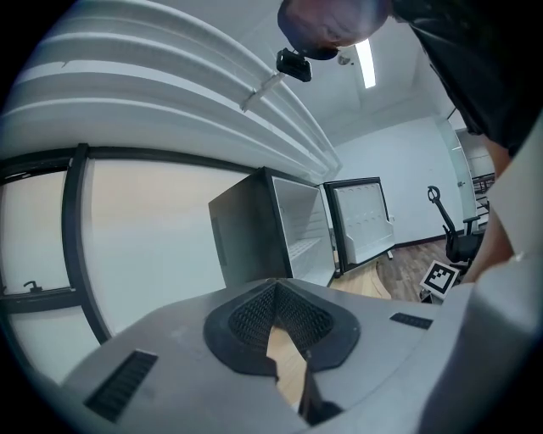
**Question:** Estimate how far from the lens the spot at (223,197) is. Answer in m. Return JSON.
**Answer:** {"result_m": 0.436}

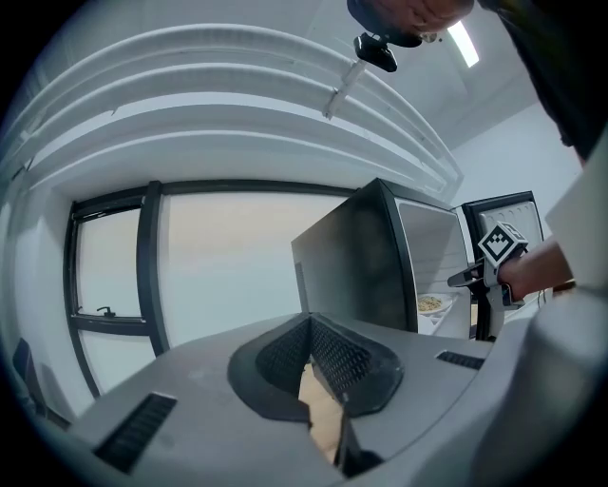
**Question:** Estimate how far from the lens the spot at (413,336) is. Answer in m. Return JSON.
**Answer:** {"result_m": 0.061}

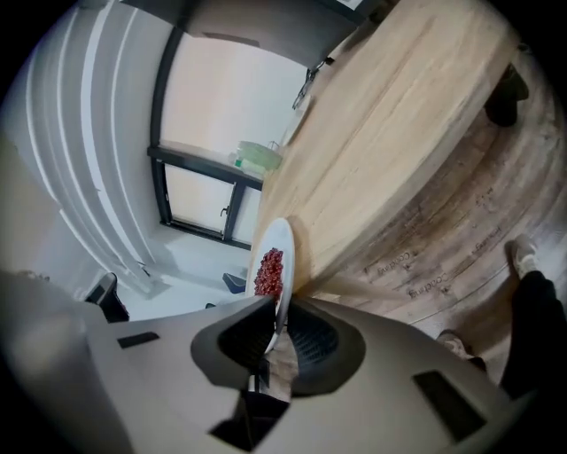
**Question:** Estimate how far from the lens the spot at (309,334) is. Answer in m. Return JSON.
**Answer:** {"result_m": 0.075}

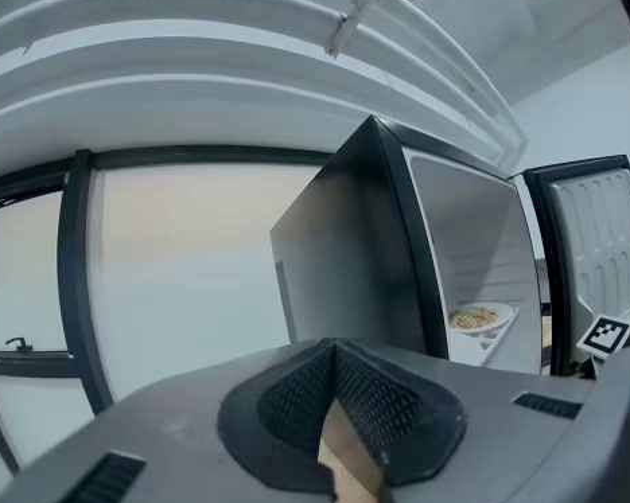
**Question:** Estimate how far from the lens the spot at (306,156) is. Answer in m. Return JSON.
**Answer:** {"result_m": 1.062}

